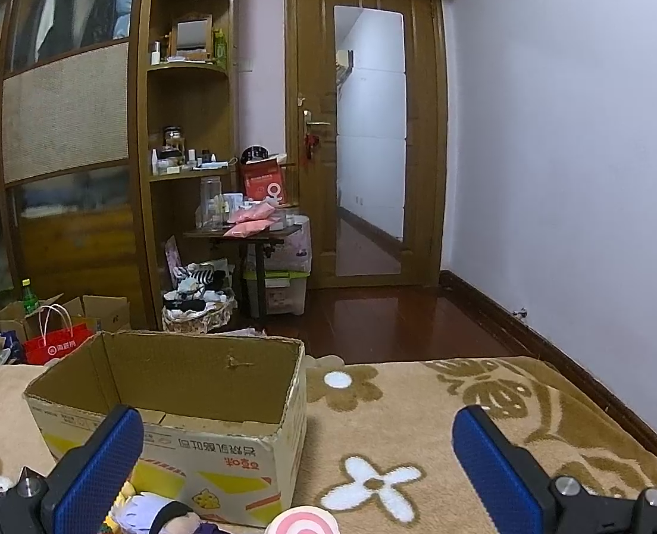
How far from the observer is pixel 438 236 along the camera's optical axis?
7.014 feet

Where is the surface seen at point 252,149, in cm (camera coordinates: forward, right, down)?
(171.0, -36.0, -57.9)

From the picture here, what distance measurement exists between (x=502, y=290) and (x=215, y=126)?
151.2 centimetres

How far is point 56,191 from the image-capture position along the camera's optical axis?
1236 mm

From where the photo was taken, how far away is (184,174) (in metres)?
1.266

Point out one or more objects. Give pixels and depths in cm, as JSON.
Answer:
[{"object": "purple-haired doll", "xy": [175, 526], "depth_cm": 19.6}]

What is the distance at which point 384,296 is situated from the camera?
2067 mm

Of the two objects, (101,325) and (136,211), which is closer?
(101,325)

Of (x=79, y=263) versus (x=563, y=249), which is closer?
(x=563, y=249)

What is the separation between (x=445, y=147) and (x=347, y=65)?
724 mm

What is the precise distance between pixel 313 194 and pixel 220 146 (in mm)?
619

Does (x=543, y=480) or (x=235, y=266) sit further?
(x=235, y=266)

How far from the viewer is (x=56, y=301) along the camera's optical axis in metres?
1.010

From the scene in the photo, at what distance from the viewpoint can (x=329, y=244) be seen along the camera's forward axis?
80.68 inches

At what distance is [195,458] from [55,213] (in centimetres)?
153.8

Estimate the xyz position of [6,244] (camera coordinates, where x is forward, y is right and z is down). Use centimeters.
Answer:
(114.2, -139.0, -14.2)

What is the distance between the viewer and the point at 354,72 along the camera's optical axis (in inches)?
72.43

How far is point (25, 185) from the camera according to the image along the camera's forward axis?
117.6 cm
